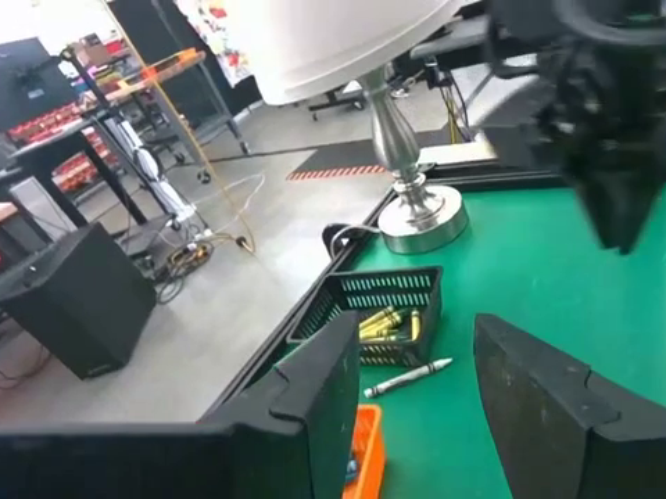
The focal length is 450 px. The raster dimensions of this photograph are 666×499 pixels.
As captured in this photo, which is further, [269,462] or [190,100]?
[190,100]

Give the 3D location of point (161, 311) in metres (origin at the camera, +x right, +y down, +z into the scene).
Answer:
(-0.978, 0.356, 2.684)

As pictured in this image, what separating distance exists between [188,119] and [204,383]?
3372 millimetres

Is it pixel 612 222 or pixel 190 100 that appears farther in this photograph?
pixel 190 100

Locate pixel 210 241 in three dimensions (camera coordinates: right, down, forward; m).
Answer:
(-0.828, -0.052, 3.160)

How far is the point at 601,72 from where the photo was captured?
0.785 ft

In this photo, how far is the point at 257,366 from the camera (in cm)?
53.4

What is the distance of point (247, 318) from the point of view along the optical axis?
224.7cm

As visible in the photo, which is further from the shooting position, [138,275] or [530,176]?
[138,275]

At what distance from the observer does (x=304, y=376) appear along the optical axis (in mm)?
72

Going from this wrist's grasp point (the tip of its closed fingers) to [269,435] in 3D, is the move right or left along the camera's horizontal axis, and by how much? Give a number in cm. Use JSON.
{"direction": "left", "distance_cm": 2.7}

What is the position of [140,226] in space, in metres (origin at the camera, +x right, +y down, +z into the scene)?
(-1.486, -0.178, 3.653)

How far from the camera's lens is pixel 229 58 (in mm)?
5513

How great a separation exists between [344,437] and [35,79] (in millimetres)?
3543

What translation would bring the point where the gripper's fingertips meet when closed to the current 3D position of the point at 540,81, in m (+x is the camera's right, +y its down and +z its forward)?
(0.102, -0.120, 0.148)

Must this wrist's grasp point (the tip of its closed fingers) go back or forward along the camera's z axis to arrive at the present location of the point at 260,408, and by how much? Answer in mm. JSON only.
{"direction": "back", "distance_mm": 46}

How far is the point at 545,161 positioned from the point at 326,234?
48.0 cm

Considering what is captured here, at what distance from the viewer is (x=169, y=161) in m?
5.07

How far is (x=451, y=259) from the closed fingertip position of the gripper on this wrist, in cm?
48.1

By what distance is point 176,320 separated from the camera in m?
2.52

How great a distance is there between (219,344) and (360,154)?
1.81 meters

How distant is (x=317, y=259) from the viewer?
242.4 cm

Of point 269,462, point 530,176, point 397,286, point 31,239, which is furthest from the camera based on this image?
point 31,239

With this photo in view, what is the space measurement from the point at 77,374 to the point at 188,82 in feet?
10.14

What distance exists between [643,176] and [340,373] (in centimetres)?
26.5

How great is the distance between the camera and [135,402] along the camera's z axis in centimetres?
207.1

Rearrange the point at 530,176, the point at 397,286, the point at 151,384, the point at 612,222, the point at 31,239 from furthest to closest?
the point at 31,239
the point at 151,384
the point at 530,176
the point at 397,286
the point at 612,222
